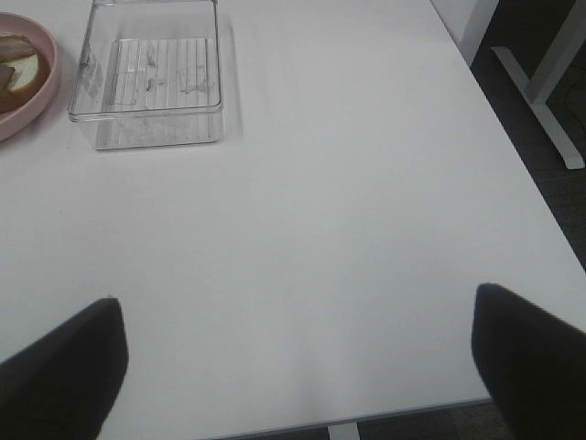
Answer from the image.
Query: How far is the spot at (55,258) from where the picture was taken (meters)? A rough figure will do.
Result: Roughly 0.37 meters.
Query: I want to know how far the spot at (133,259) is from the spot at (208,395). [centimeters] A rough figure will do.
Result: 12 centimeters
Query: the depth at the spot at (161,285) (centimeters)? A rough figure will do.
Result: The spot at (161,285) sits about 36 centimeters away.
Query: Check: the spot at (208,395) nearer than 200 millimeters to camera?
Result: No
